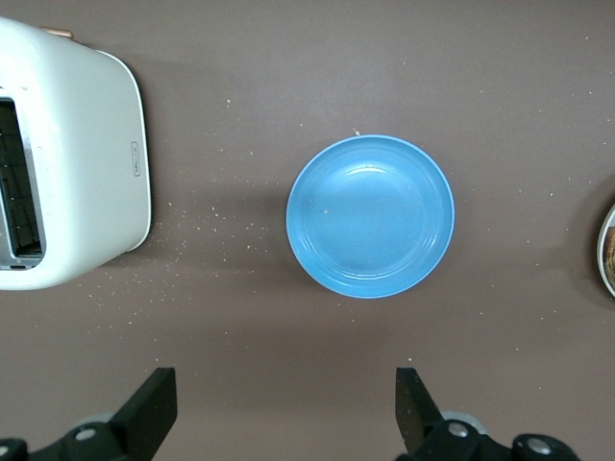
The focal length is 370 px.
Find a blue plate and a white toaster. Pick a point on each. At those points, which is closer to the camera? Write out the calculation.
Blue plate: at (370, 210), depth ≈ 45.7 cm
White toaster: at (75, 204), depth ≈ 31.1 cm
Comparison: 31.1 < 45.7
Answer: white toaster
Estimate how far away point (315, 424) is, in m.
0.546
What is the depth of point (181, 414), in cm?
54.4
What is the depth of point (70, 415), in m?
0.547
